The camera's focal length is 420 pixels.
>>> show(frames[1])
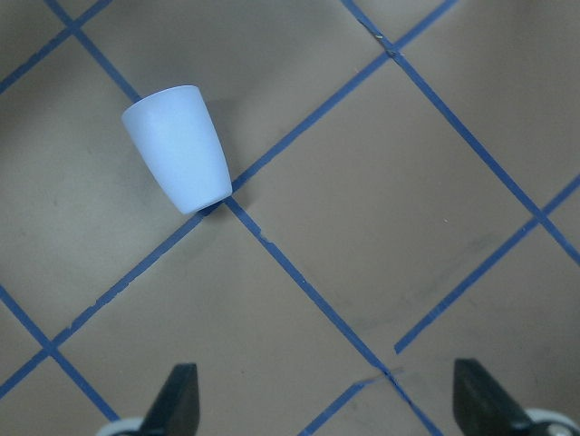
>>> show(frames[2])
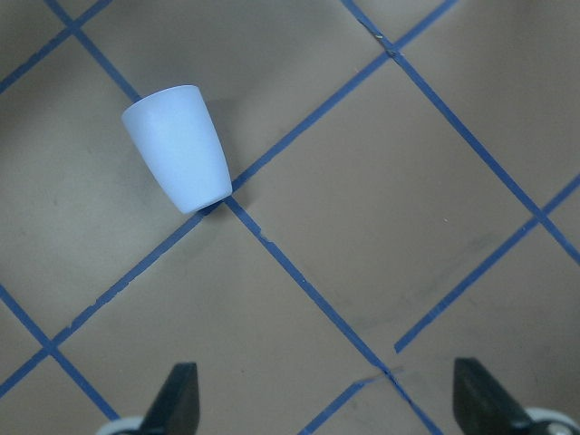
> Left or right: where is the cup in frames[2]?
Left.
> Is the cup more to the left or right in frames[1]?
Left.
